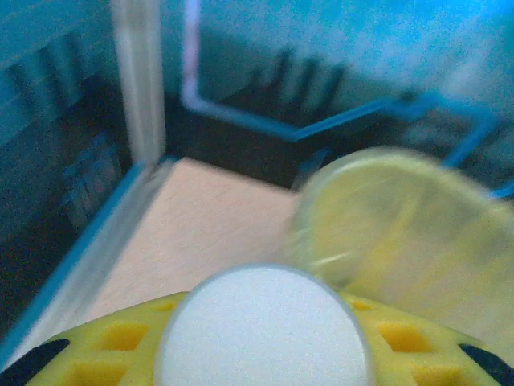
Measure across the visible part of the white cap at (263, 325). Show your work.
Real size ≈ 3.4 cm
Edges: (168, 325), (358, 325)
Size in the image = 358 - 168 = 190 px
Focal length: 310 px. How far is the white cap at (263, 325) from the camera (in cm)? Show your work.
Distance from the camera = focal length * real size / size in the image = 310 * 3.4 / 190 = 5.5 cm
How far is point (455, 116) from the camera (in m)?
0.474
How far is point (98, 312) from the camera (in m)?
0.454
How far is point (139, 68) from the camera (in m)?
0.513
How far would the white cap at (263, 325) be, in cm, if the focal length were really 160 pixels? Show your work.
Distance from the camera = focal length * real size / size in the image = 160 * 3.4 / 190 = 2.9 cm
